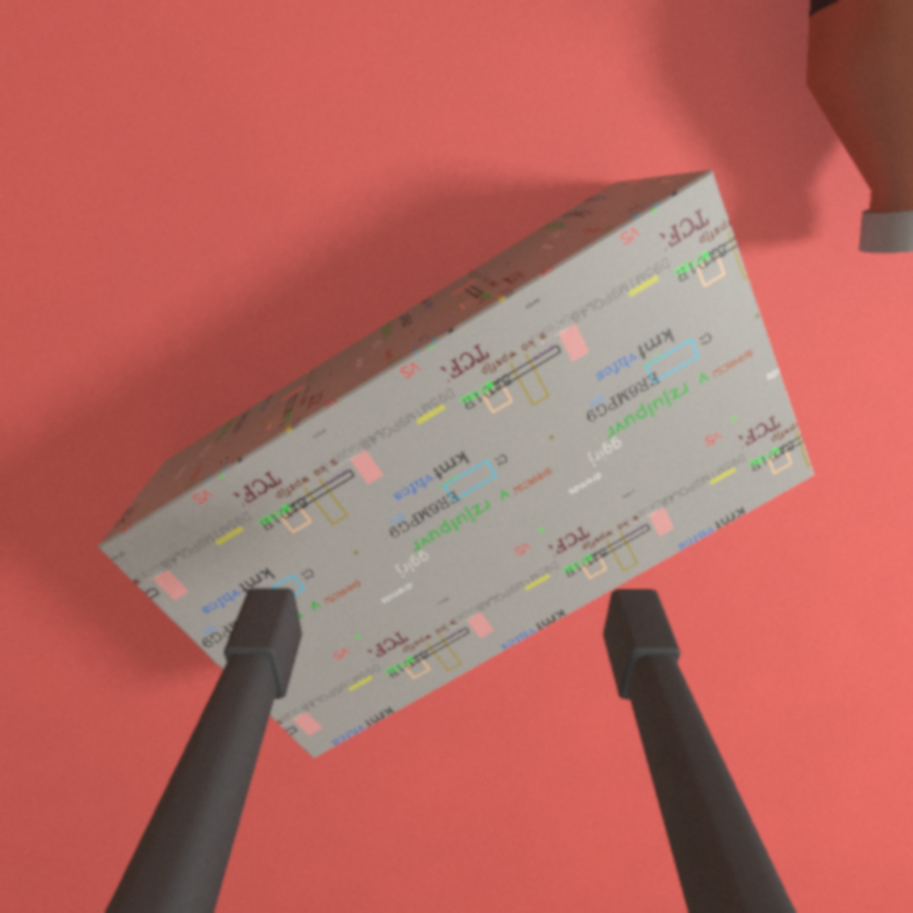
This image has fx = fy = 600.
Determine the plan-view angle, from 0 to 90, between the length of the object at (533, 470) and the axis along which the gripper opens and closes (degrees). 30
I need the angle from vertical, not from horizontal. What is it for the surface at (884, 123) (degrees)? 20
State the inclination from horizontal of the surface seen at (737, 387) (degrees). 0
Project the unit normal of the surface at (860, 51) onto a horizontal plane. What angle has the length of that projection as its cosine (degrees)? 16
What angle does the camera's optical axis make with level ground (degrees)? 66
